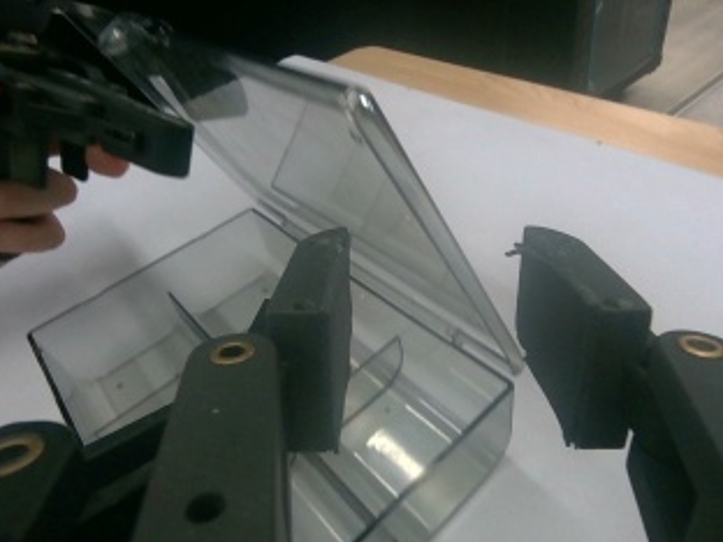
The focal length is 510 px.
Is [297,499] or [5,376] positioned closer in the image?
[297,499]

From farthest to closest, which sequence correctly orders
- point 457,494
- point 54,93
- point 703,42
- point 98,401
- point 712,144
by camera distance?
point 703,42, point 712,144, point 98,401, point 54,93, point 457,494

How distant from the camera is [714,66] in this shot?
1856 mm

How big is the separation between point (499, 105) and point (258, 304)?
313 mm

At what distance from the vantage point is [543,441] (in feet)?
0.65

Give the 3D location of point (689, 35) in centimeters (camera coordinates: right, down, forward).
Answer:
(144.8, -104.1, 210.8)

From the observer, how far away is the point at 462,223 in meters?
0.31

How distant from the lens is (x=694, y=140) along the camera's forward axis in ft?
1.21

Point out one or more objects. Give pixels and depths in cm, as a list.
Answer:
- box (443, 457): 15.5 cm

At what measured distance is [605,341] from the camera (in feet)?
0.23

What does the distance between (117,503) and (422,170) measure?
1.090ft

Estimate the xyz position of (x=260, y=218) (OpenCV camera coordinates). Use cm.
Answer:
(-5.4, -2.8, 27.7)

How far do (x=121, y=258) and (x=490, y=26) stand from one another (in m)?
1.28

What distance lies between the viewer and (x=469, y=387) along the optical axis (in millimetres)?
194

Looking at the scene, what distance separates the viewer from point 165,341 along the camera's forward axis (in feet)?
0.92

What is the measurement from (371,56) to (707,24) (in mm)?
2371

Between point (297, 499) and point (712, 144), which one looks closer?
point (297, 499)

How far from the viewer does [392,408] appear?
22.1 cm
